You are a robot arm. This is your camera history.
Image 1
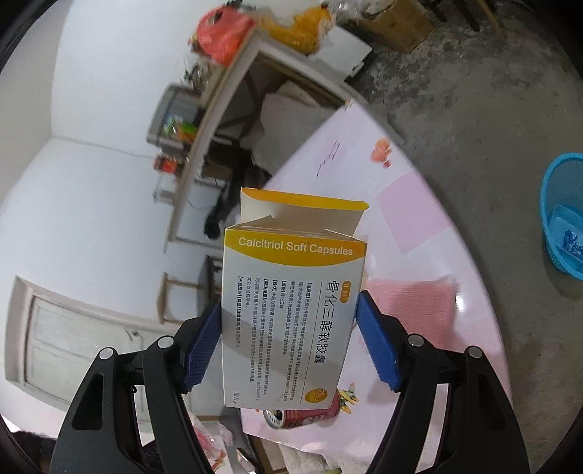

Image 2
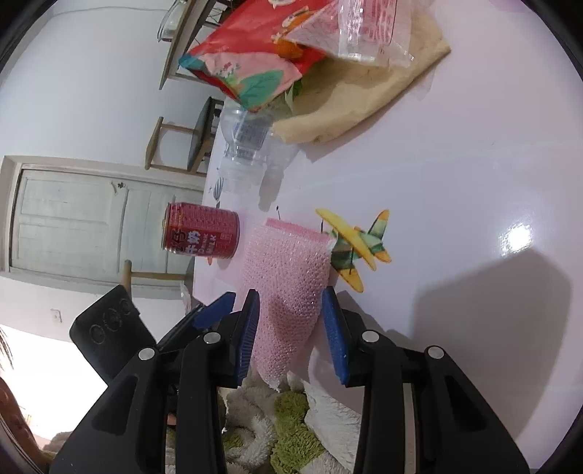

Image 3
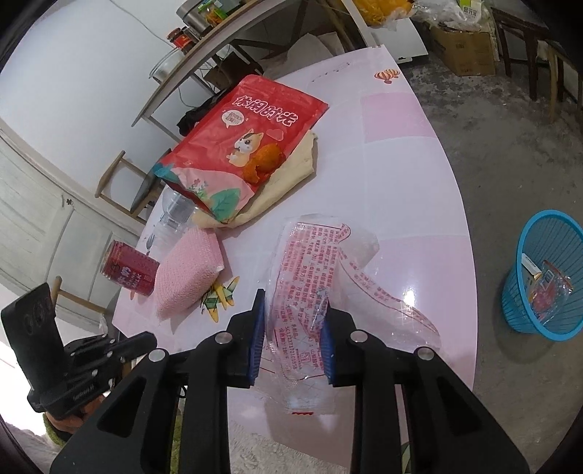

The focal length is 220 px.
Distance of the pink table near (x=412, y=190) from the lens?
Roughly 5.9in.
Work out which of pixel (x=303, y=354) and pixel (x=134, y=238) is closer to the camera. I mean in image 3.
Looks like pixel (x=303, y=354).
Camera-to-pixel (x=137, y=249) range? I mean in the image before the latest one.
Approximately 56.1in.
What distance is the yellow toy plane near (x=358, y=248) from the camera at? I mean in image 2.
About 5.1in.
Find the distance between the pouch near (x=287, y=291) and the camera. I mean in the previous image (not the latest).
The camera is 5.6in from the pouch near (x=287, y=291).
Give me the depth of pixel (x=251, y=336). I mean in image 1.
Around 4.2in.
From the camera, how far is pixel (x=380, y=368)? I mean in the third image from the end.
Maybe 2.9in.
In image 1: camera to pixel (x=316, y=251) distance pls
The camera is 4.1in from pixel (x=316, y=251).
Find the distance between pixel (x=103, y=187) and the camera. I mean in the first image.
Its depth is about 60.0in.
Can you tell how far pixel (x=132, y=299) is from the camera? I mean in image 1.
Its depth is about 51.6in.
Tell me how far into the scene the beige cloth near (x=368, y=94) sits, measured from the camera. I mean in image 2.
It's about 4.6in away.
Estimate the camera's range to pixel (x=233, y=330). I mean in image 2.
Its depth is about 3.3in.
